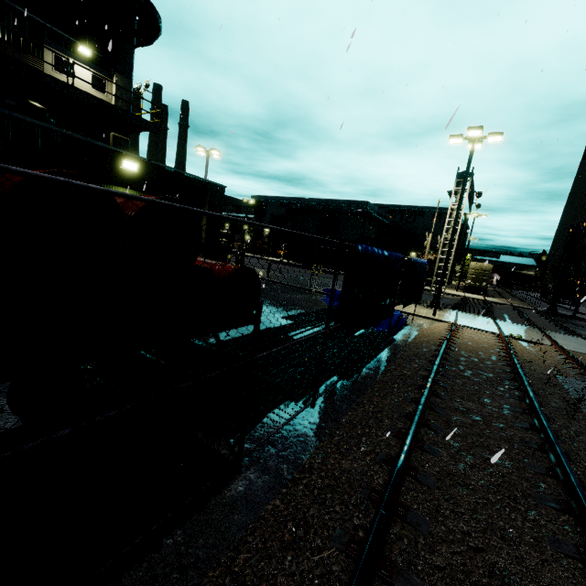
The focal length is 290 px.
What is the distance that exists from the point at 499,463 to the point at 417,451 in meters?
1.30

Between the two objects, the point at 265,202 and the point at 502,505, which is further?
the point at 265,202

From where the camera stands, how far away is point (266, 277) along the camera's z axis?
2316 cm

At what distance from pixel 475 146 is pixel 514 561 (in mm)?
18999

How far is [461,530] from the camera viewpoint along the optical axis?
3277 millimetres

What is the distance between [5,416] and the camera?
165 inches

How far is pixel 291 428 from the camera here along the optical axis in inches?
192

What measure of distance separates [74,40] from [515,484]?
22443mm

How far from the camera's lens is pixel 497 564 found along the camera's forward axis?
295 centimetres

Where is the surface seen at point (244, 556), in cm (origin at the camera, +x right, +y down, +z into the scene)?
(-46, 248, 276)

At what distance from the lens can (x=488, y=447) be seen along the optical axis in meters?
4.93

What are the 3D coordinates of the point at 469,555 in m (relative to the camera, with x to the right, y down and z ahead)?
(1.81, 2.69, 3.00)

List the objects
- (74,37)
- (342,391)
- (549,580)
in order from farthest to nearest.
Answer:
(74,37), (342,391), (549,580)

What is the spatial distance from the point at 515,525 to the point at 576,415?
17.1 ft

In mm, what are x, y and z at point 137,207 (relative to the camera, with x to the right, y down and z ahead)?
(-1060, -585, 2002)

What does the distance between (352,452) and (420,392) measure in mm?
3009

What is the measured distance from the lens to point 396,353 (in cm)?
962

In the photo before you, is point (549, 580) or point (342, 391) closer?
point (549, 580)

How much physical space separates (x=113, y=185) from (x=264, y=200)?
45810mm

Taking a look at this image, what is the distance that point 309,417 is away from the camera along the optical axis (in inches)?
209

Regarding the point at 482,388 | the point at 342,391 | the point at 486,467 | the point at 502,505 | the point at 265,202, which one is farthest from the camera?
the point at 265,202

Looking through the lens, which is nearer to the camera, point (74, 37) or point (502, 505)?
point (502, 505)

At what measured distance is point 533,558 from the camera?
3068mm
